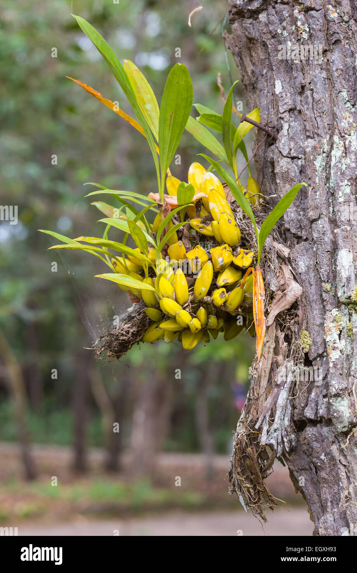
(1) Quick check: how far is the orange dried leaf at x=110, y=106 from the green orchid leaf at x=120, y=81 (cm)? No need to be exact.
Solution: 9 cm
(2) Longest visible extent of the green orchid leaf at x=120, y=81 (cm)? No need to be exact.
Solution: 22 cm
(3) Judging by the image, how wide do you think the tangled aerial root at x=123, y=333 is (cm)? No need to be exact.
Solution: 4 cm
